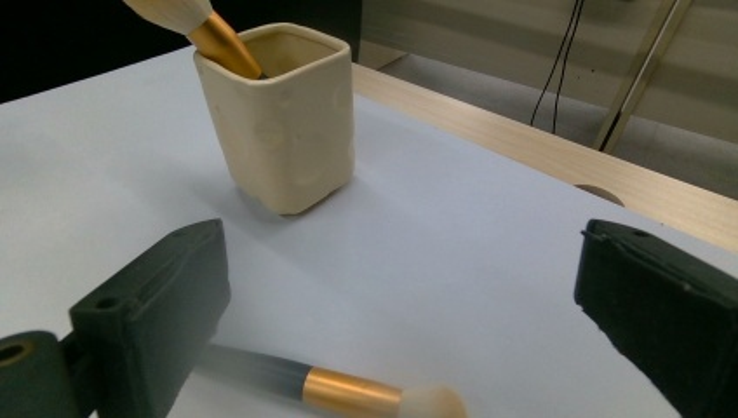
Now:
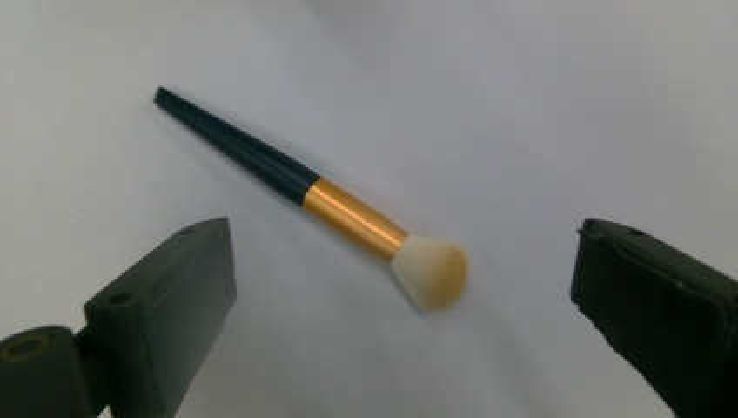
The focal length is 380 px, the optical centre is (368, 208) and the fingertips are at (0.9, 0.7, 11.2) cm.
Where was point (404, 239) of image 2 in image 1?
[401, 393]
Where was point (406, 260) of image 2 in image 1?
[407, 407]
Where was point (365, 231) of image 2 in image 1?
[363, 398]
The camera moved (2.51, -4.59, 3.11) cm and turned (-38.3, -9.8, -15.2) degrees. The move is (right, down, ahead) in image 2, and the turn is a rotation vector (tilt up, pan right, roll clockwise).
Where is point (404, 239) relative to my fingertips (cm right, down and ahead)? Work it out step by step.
In image 1: (401, 393)
Lens distortion: small
Corrected for the turn = (401, 393) rotated by (38.3, 9.8, 15.2) degrees = (450, 139)
Parallax in y = 139 - 239 = -100 px
Pixels from centre = 139 - 208 = -69 px
Depth = (focal length * move down - pixels from centre * move ahead) / parallax = (380 * (-4.59) - (-69) * 3.11) / (-100) = (-1744.2 - (-214.59)) / (-100) = -1529.61 / (-100) = 15.3 cm
Right of the camera = (x - centre x) * depth / focal length = (404 - 368) * 15.3 / 380 = 1.4 cm
Down from the camera = (y - centre y) * depth / focal length = (239 - 208) * 15.3 / 380 = 1.2 cm
From the fingertips = (right, down, depth) - fingertips = (1.4, 1.2, 15.3) - (0.9, 0.7, 11.2) = (0.5, 0.5, 4.1) cm
Between the fingers? no
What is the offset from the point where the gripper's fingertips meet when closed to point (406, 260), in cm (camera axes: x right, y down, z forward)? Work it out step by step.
In image 1: (407, 407)
Lens distortion: small
Corrected for the turn = (407, 407) rotated by (38.3, 9.8, 15.2) degrees = (451, 152)
Parallax in y = 152 - 260 = -108 px
Pixels from centre = 152 - 208 = -56 px
Depth = (focal length * move down - pixels from centre * move ahead) / parallax = (380 * (-4.59) - (-56) * 3.11) / (-108) = (-1744.2 - (-174.16)) / (-108) = -1570.04 / (-108) = 14.5 cm
Right of the camera = (x - centre x) * depth / focal length = (406 - 368) * 14.5 / 380 = 1.4 cm
Down from the camera = (y - centre y) * depth / focal length = (260 - 208) * 14.5 / 380 = 2.0 cm
From the fingertips = (right, down, depth) - fingertips = (1.4, 2.0, 14.5) - (0.9, 0.7, 11.2) = (0.5, 1.3, 3.3) cm
Between the fingers? no
